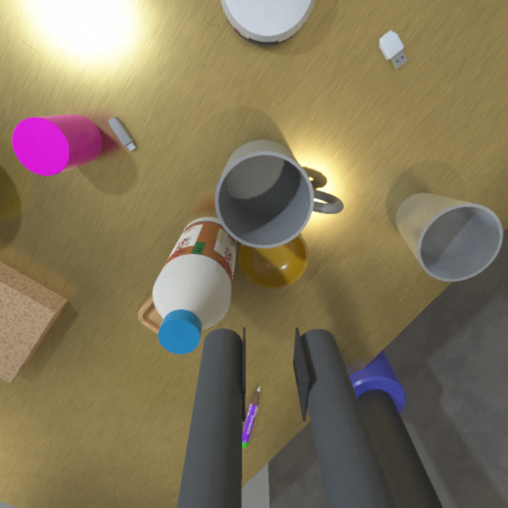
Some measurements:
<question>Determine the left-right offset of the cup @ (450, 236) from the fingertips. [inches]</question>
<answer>right 8</answer>
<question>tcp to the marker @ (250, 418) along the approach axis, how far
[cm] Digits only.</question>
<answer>28</answer>
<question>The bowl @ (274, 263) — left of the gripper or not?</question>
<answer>No</answer>
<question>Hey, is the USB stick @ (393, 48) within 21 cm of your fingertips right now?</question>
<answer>No</answer>
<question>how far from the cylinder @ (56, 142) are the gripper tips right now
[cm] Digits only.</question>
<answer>29</answer>
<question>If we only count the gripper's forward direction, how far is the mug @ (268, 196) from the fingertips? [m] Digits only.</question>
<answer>0.29</answer>
